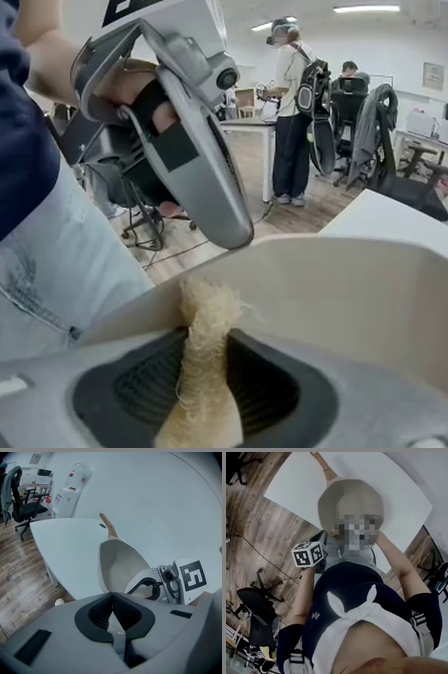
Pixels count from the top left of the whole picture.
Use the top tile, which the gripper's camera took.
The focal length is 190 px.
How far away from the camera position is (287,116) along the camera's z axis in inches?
55.00

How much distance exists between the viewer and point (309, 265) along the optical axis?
13.3 centimetres

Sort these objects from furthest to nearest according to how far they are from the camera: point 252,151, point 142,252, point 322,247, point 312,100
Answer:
point 252,151 > point 142,252 > point 312,100 > point 322,247

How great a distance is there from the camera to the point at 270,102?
1.534 m

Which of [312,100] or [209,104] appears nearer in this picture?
[209,104]

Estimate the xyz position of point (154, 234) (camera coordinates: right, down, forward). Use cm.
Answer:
(-62.0, 9.2, 162.2)

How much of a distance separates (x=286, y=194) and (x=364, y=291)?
71.28 inches

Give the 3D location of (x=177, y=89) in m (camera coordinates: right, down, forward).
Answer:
(-0.022, -0.068, 0.083)

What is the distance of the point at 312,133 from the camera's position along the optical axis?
1.381m

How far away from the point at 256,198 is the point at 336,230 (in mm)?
1759

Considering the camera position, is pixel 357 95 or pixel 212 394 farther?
pixel 357 95

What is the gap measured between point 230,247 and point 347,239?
3.36 inches

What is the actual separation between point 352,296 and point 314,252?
0.051 meters

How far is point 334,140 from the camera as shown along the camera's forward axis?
4.901 feet

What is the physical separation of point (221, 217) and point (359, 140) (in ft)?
5.005

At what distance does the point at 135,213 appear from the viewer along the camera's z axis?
72.41 inches

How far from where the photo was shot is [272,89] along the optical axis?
4.598ft

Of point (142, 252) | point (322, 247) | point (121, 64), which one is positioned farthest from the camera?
point (142, 252)

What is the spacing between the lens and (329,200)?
190.0 cm

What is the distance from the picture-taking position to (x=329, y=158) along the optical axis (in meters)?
1.510

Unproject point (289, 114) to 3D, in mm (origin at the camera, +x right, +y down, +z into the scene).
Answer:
(540, -882, 1405)

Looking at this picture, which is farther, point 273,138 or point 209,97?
point 273,138

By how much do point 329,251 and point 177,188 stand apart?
11.3cm
